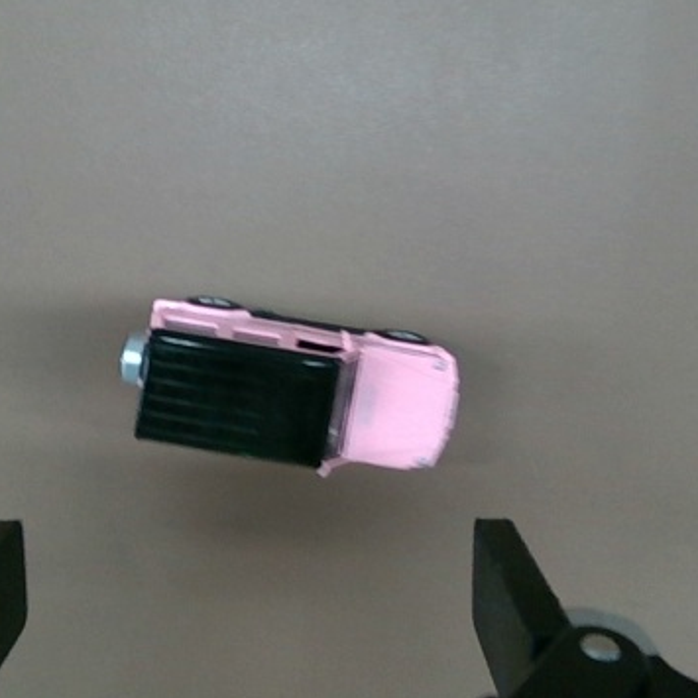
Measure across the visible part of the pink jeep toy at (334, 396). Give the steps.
Real size ≈ 13.1 cm
Edges: (120, 359), (453, 418)
Apparent size = sqrt((453 - 120)^2 + (418 - 359)^2) = 338 px
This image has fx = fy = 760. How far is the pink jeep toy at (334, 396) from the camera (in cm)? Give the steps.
Distance from the camera = focal length * real size / apparent size = 760 * 13.1 / 338 = 29.5 cm
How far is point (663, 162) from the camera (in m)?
0.316
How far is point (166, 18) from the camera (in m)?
0.313
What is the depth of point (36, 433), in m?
0.327
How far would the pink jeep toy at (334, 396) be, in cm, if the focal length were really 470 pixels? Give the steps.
Distance from the camera = focal length * real size / apparent size = 470 * 13.1 / 338 = 18.2 cm
